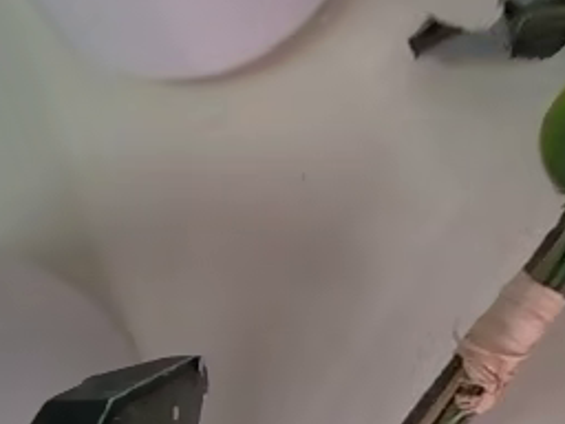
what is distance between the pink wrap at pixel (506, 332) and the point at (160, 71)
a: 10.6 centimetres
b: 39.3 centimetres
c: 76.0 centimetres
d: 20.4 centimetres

a: 10.6 centimetres

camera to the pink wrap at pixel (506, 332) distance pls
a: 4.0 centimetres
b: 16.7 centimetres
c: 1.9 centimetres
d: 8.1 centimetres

b: 16.7 centimetres

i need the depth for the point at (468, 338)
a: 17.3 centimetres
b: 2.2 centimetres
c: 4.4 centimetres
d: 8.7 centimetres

a: 17.3 centimetres

